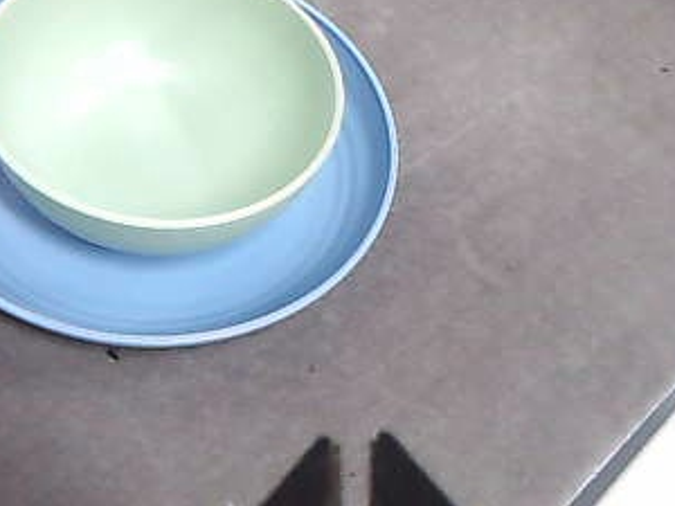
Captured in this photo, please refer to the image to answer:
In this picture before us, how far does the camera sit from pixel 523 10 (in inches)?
20.72

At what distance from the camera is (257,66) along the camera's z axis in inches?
17.16

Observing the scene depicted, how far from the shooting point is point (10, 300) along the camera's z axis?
370 millimetres

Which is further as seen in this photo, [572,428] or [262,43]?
[262,43]

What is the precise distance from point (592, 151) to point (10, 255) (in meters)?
0.266

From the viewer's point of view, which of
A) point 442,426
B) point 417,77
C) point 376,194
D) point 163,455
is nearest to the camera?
point 163,455

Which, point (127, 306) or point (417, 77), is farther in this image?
point (417, 77)

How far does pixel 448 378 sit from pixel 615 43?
0.225 meters

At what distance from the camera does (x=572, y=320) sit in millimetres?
427

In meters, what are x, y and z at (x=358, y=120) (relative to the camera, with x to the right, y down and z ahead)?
(0.009, -0.059, 0.449)

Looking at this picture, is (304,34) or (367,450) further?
(304,34)

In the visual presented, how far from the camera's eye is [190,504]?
35.6 cm

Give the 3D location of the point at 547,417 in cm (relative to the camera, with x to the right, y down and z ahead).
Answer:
(8.2, 6.4, 40.0)

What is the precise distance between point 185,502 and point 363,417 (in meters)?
0.073

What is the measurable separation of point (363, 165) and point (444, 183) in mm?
43

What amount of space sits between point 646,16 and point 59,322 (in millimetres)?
352

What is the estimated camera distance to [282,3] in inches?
16.75

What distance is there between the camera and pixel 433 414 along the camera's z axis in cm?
39.2

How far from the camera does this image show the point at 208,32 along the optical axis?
0.441 m

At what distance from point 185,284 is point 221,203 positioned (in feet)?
0.134

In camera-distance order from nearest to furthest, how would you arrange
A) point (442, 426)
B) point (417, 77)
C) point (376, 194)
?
point (442, 426) → point (376, 194) → point (417, 77)

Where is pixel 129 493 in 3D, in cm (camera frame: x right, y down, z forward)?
(-7.1, 8.3, 35.5)

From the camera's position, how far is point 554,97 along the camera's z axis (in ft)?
1.628
